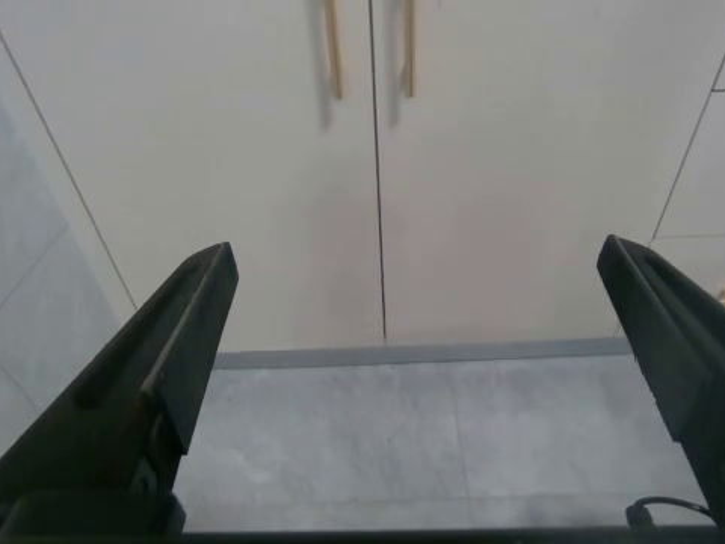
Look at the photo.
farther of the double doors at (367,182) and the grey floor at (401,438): grey floor
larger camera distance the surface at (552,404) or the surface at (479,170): surface at (552,404)
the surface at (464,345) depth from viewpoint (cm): 90.0
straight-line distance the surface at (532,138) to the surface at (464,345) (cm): 41.3
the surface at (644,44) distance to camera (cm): 55.1
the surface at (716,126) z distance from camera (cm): 61.8
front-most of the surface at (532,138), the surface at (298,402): surface at (532,138)
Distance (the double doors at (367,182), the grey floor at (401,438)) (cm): 47.1
